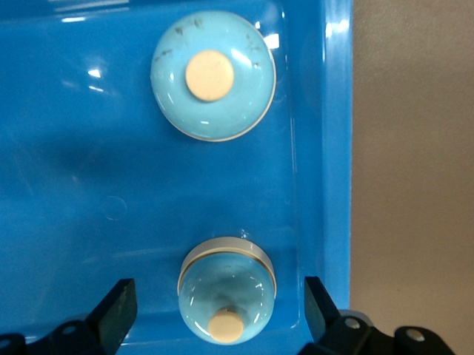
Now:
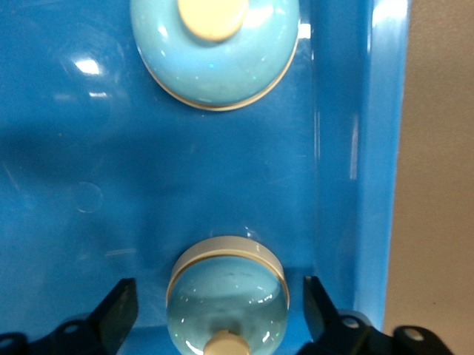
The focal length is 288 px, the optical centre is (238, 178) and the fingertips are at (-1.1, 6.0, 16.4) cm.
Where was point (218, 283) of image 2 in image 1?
[219, 274]
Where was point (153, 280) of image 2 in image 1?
[166, 274]
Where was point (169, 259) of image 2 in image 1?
[179, 256]
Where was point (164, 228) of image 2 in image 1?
[175, 231]
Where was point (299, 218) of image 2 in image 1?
[284, 220]
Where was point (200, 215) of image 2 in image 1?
[204, 220]
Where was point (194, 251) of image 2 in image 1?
[200, 249]
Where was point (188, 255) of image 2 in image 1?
[195, 252]
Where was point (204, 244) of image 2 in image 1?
[207, 243]
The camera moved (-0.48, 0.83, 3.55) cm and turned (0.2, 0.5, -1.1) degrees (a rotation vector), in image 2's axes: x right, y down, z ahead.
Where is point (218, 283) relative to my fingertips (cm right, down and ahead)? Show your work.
Same point in image 1: (219, 274)
Lens distortion: small
With the camera's turn undone = (219, 274) rotated by (-0.2, -0.5, 1.1) degrees = (215, 275)
Disparity in y = 275 - 283 = -8 px, too small to triangulate
Depth ≈ 12.5 cm
Right of the camera = (x - centre x) × depth / focal length = (218 - 238) × 12.5 / 288 = -0.9 cm
Down from the camera = (y - centre y) × depth / focal length = (283 - 178) × 12.5 / 288 = 4.6 cm
Offset = (right, down, depth) - fingertips = (-0.9, 4.6, 12.5) - (-1.1, 6.0, 16.4) = (0.2, -1.4, -3.9) cm
Is that point where the fingertips would close? no
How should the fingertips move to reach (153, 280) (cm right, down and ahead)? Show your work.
Same point in image 1: (166, 274)
Lens distortion: small
With the camera's turn undone = (166, 274) rotated by (-0.2, -0.5, 1.1) degrees = (161, 274)
Disparity in x = 161 - 153 = 8 px, too small to triangulate
Depth ≈ 15.7 cm
Right of the camera = (x - centre x) × depth / focal length = (153 - 238) × 15.7 / 288 = -4.6 cm
Down from the camera = (y - centre y) × depth / focal length = (280 - 178) × 15.7 / 288 = 5.6 cm
Offset = (right, down, depth) - fingertips = (-4.6, 5.6, 15.7) - (-1.1, 6.0, 16.4) = (-3.5, -0.4, -0.7) cm
Is that point where the fingertips would close? maybe
